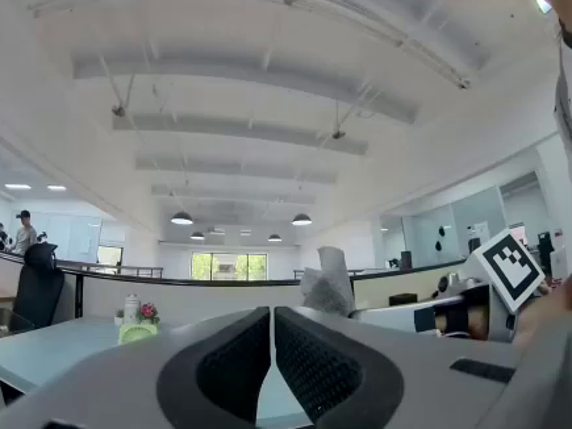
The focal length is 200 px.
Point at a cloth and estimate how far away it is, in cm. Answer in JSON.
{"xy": [329, 286], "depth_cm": 18.4}
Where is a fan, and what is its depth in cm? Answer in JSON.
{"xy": [137, 332], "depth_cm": 55.9}
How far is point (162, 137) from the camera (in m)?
3.781
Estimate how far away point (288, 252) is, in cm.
625.5
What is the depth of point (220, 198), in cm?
582.5
